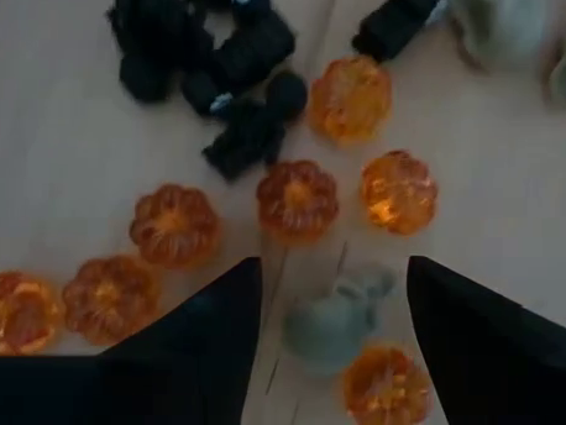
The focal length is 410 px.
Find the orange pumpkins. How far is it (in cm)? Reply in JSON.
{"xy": [297, 201], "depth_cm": 11.2}
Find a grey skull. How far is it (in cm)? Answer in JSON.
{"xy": [330, 325], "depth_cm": 10.8}
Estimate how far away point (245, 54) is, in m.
0.109
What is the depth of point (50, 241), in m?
0.112
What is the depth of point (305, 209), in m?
0.112
